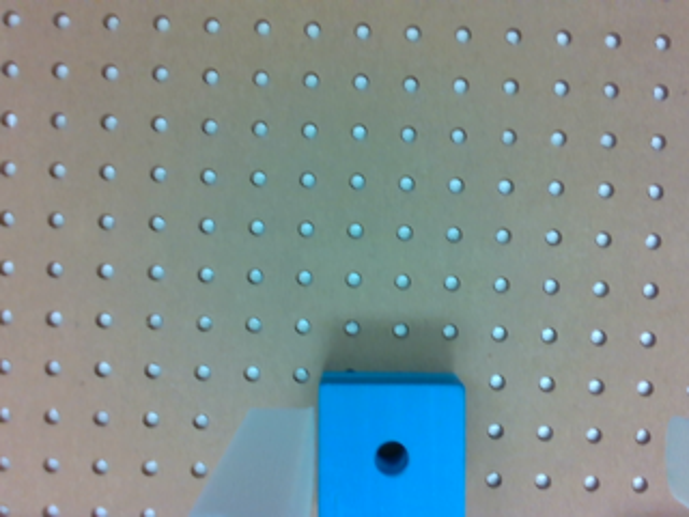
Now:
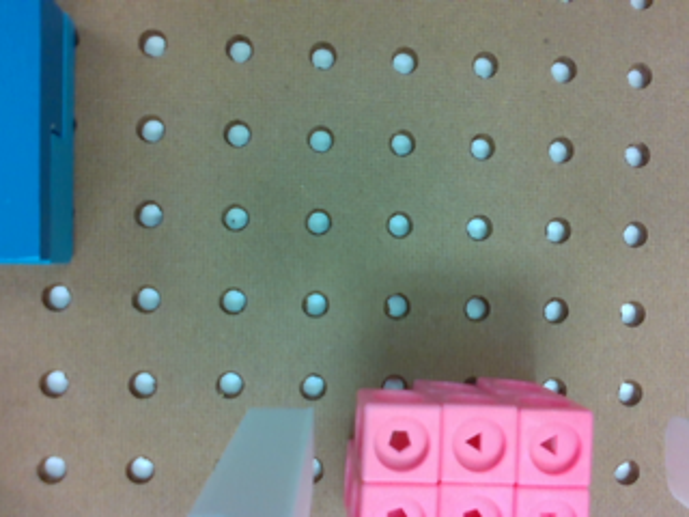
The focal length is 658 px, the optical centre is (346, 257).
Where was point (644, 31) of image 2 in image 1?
out of view
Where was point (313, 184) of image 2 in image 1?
[589, 463]
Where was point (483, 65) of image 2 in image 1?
out of view
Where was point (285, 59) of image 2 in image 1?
[573, 390]
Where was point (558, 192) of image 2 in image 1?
out of view
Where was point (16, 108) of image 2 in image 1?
[453, 452]
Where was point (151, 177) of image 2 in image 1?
[496, 460]
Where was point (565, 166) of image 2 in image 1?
out of view
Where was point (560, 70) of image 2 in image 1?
out of view
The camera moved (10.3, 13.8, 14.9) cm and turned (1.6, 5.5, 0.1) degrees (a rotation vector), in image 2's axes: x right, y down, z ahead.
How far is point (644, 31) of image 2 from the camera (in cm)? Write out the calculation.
Same point in image 1: out of view, so can't triangulate
Depth: about 21.3 cm
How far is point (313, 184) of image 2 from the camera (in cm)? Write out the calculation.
Same point in image 1: (589, 463)
Lens distortion: small
Corrected for the turn = (589, 463) rotated by (-1.6, -5.5, -0.1) degrees = (522, 476)
Shift in y = 476 - 184 = 292 px
Pixels from centre = 476 - 257 = 219 px
Depth = (focal length * move down - pixels from centre * move ahead) / shift = (658 * 13.8 - 219 * 14.9) / 292 = (9080.4 - 3263.1) / 292 = 5817.3 / 292 = 19.9 cm
